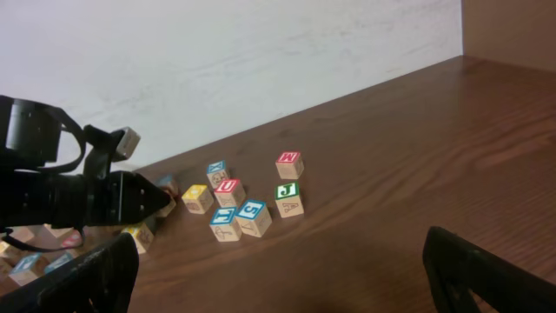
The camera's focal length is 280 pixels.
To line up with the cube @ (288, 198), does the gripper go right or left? Right
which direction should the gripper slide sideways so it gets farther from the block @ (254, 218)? Right
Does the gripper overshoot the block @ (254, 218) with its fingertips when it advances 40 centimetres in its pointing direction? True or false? True
